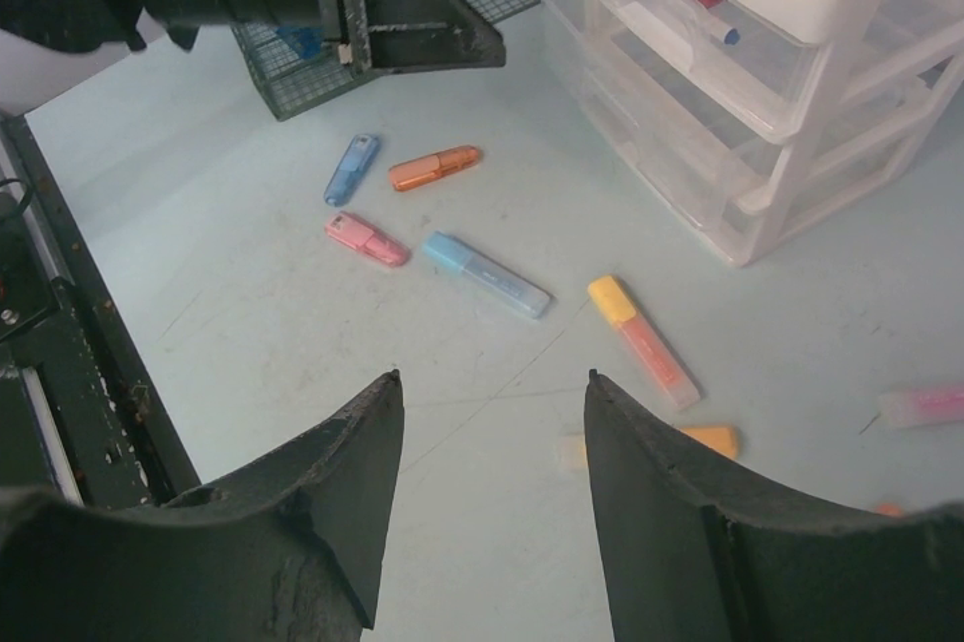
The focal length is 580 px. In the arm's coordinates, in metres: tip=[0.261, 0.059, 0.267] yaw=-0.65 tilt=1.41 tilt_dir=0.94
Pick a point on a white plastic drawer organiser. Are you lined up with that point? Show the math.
White plastic drawer organiser: at (763, 100)
Spot straight below the gripper: (553, 543)
Offset right in the picture ~ 0.143 m
Offset up in the picture ~ 0.220 m
Picture right, in the arm's axes = (cos(yaw), sin(yaw)) = (cos(-0.65), sin(-0.65)) = (0.796, -0.605)
Picture up, in the arm's axes = (-sin(yaw), cos(yaw)) = (0.605, 0.796)
Move = offset right * picture right + offset up * picture up = 0.143 * (0.796, -0.605) + 0.220 * (0.605, 0.796) = (0.247, 0.089) m
New position = tip + move = (0.261, 0.059) + (0.247, 0.089) = (0.508, 0.148) m
Distance to move = sqrt(0.247**2 + 0.089**2) = 0.263 m
Lined up (within 0.02 m)? 0.263 >= 0.02, so no
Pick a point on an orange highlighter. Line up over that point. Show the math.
Orange highlighter: at (625, 320)
Spot straight below the gripper: (553, 543)
Offset right in the picture ~ 0.062 m
Offset up in the picture ~ 0.150 m
Picture right, in the arm's axes = (cos(yaw), sin(yaw)) = (cos(-0.65), sin(-0.65)) = (0.796, -0.605)
Picture up, in the arm's axes = (-sin(yaw), cos(yaw)) = (0.605, 0.796)
Move = offset right * picture right + offset up * picture up = 0.062 * (0.796, -0.605) + 0.150 * (0.605, 0.796) = (0.140, 0.082) m
New position = tip + move = (0.261, 0.059) + (0.140, 0.082) = (0.401, 0.141) m
Distance to move = sqrt(0.140**2 + 0.082**2) = 0.162 m
Lined up before the move (within 0.02 m)? 0.162 >= 0.02, so no
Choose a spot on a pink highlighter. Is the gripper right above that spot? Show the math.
Pink highlighter: at (346, 228)
Spot straight below the gripper: (553, 543)
Offset right in the picture ~ -0.169 m
Offset up in the picture ~ 0.266 m
Picture right, in the arm's axes = (cos(yaw), sin(yaw)) = (cos(-0.65), sin(-0.65)) = (0.796, -0.605)
Picture up, in the arm's axes = (-sin(yaw), cos(yaw)) = (0.605, 0.796)
Move = offset right * picture right + offset up * picture up = -0.169 * (0.796, -0.605) + 0.266 * (0.605, 0.796) = (0.026, 0.314) m
New position = tip + move = (0.261, 0.059) + (0.026, 0.314) = (0.287, 0.373) m
Distance to move = sqrt(0.026**2 + 0.314**2) = 0.315 m
Lined up (within 0.02 m)? 0.315 >= 0.02, so no
